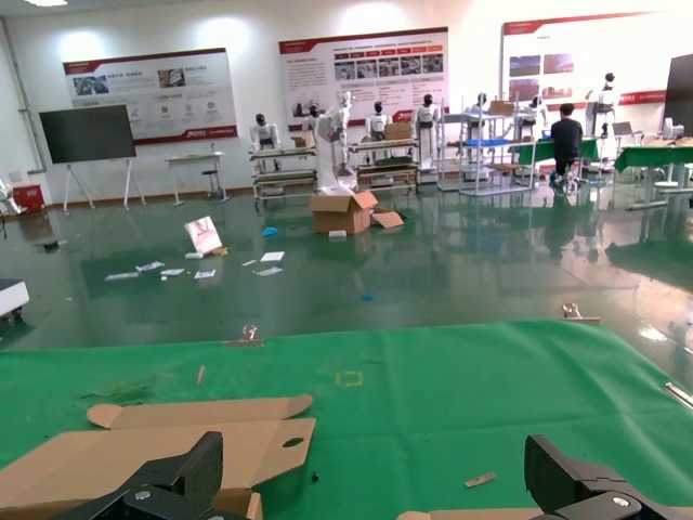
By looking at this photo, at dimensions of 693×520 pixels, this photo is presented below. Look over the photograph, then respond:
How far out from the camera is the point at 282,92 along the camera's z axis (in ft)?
21.705

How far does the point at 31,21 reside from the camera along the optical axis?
595.9 centimetres

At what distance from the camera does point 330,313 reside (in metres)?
2.682

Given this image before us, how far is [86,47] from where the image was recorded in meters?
6.120

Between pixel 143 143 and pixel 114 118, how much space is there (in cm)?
51.9

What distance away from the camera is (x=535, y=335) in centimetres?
70.7

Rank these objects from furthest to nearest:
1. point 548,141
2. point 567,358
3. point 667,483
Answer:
point 548,141
point 567,358
point 667,483

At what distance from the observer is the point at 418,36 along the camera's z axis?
21.224ft

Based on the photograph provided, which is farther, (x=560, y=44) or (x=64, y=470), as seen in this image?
(x=560, y=44)

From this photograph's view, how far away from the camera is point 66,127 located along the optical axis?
20.130ft

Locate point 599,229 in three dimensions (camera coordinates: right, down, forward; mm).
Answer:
(2495, -335, 4194)

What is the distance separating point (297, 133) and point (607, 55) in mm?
4759

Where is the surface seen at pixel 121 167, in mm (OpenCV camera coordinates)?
(-3551, -1491, 6587)

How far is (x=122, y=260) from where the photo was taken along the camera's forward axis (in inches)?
157.53

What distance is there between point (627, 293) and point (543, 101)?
463.3 centimetres

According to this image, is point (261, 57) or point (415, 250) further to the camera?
point (261, 57)

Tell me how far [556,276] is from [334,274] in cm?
165.1

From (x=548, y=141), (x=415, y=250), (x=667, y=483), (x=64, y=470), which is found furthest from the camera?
(x=548, y=141)

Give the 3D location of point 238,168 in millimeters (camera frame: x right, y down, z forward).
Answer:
(-1795, -1536, 6914)

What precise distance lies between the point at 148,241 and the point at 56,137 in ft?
9.797

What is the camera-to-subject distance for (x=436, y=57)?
21.538 feet

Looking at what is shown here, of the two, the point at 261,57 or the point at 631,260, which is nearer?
the point at 631,260

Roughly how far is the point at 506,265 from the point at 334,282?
1.367 meters
